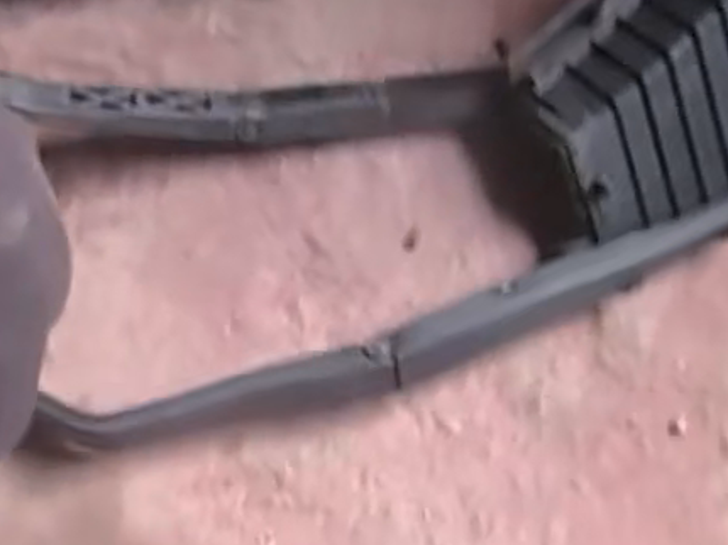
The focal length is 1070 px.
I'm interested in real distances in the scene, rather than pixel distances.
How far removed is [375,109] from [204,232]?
0.126 meters

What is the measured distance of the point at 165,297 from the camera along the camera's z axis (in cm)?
62.7

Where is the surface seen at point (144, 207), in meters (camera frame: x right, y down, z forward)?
(-0.133, -0.039, 0.641)

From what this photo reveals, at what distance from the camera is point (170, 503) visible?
1.956 ft

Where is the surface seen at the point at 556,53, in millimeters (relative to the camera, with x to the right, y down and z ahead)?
(113, -129, 638)

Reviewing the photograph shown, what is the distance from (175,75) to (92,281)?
0.141 metres

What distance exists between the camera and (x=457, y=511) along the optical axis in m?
0.618

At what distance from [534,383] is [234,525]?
192 millimetres

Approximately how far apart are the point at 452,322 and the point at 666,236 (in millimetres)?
134

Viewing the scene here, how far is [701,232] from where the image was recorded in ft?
2.093

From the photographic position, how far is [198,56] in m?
0.664

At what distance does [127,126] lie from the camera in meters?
0.606

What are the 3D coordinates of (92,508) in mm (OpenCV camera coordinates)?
(-152, 132, 593)

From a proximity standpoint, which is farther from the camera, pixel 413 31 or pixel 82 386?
pixel 413 31

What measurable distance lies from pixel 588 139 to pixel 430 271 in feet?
0.391

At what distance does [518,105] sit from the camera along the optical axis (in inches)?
24.97

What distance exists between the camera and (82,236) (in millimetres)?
629

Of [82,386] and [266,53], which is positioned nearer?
[82,386]

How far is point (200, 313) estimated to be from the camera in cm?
62.7

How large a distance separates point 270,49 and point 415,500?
0.288 metres
